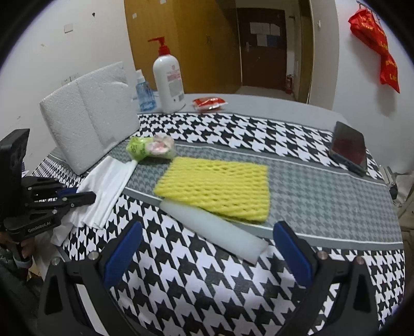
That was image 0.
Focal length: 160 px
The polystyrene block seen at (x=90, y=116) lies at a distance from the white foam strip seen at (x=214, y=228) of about 10.5 inches.
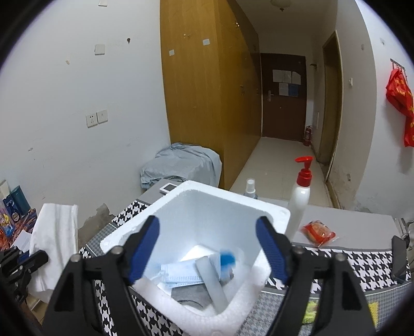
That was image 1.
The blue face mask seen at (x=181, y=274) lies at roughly 9.0 inches from the camera.
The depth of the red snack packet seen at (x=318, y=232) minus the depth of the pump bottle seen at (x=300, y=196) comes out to 1.6 inches.
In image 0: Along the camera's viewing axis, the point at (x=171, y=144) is 8.5 inches out.
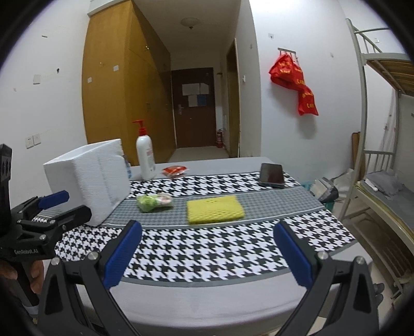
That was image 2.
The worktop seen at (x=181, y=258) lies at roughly 8.7 inches from the camera.
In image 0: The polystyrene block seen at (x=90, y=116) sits 8.1 inches from the camera.
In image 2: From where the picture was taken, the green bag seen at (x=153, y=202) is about 13.0 inches away.
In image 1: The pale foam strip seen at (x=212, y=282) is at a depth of 8.3 inches.
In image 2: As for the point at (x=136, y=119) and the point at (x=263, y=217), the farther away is the point at (x=136, y=119).
